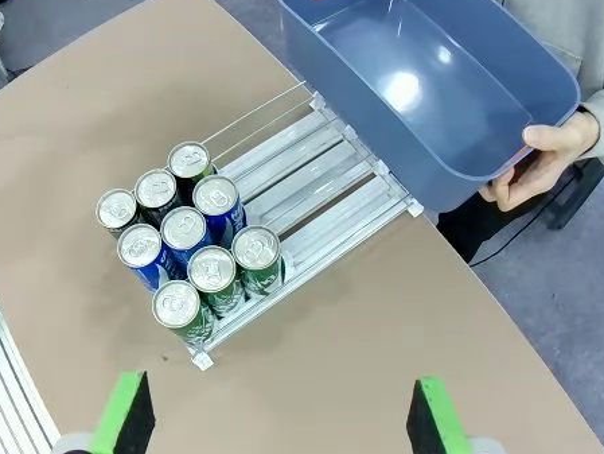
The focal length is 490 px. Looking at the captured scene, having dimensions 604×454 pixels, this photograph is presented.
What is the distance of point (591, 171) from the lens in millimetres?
1341

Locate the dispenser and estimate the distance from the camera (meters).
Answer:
[315,179], 0.700 meters

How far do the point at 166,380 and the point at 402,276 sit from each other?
0.346 meters

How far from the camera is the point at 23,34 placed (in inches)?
78.36

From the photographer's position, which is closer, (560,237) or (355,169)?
(355,169)

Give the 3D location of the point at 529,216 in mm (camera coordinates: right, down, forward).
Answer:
(851, -48, 1679)

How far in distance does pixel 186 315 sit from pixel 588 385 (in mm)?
1558

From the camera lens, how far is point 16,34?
199.5cm

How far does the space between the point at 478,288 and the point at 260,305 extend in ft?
0.992

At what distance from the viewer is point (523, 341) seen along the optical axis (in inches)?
24.27

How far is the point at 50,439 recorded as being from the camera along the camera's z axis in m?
0.670

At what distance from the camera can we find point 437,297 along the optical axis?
0.639m

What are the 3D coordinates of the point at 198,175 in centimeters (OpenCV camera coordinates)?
(-12.4, -6.2, 57.2)

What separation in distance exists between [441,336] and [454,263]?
10.6 cm

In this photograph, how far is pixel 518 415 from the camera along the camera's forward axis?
575mm

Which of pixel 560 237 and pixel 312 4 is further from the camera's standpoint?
pixel 560 237

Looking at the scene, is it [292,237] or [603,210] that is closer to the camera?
[292,237]

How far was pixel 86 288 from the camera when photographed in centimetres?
64.0
